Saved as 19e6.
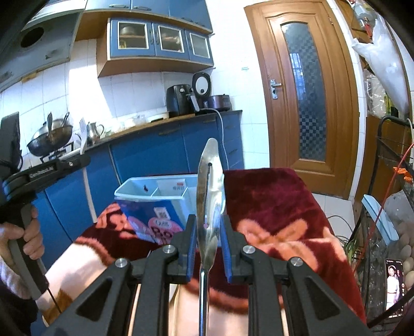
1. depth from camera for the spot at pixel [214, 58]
Maybe 134.4 centimetres.
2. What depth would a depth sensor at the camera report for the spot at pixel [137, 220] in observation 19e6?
25.1 centimetres.
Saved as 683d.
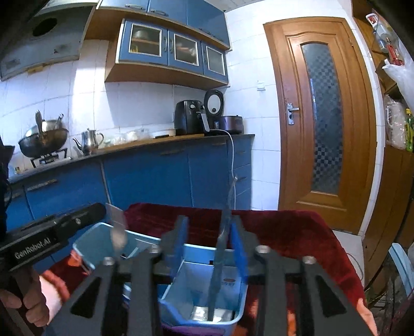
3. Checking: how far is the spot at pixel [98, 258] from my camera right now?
15.8 centimetres from the camera.
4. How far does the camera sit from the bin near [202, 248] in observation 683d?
Somewhere near 14.0 centimetres.
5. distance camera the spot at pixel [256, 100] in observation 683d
That's 127.9 centimetres.
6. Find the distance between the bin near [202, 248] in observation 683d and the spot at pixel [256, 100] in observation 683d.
Close to 146.2 centimetres.
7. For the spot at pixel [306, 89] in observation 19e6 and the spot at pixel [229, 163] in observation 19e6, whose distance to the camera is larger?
The spot at pixel [229, 163] in observation 19e6 is more distant.
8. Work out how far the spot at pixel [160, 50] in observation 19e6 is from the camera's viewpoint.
The depth is 88.8 centimetres.
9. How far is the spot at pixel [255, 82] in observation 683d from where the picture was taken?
Roughly 122.6 centimetres.
